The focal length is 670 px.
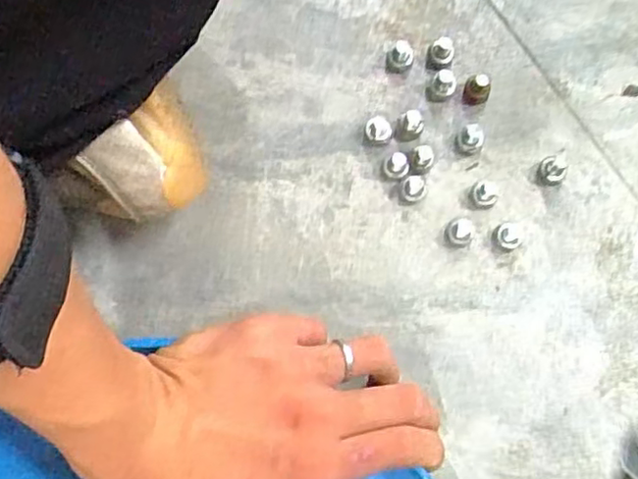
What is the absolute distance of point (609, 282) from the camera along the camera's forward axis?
0.342 metres

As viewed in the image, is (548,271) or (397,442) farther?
(548,271)

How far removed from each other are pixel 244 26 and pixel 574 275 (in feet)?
0.737

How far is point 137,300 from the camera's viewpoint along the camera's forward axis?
33.9cm

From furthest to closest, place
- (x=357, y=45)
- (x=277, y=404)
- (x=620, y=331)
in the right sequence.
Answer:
(x=357, y=45), (x=620, y=331), (x=277, y=404)

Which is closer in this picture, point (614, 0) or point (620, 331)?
point (620, 331)

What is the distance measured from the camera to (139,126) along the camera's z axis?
10.63 inches

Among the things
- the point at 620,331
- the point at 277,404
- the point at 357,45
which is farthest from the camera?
the point at 357,45

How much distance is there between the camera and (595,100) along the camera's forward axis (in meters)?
0.366

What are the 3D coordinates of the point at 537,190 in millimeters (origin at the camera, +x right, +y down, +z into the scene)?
(116, -26, 354)

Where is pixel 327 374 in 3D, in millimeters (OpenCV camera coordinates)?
(4, 58, 287)

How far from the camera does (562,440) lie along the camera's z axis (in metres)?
0.324

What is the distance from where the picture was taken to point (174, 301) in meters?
0.340

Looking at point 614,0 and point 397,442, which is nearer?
point 397,442

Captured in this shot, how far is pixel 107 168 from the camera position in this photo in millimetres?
270

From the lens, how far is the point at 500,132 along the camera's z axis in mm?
359

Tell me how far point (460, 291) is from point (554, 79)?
13.0 cm

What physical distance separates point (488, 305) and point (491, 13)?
16.8cm

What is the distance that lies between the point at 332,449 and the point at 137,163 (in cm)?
14.1

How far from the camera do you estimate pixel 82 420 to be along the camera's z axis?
225mm

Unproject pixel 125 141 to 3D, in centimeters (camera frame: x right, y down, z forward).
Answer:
(-7.8, -4.0, 27.0)

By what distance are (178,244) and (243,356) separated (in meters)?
0.090

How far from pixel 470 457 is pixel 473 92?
0.187 meters
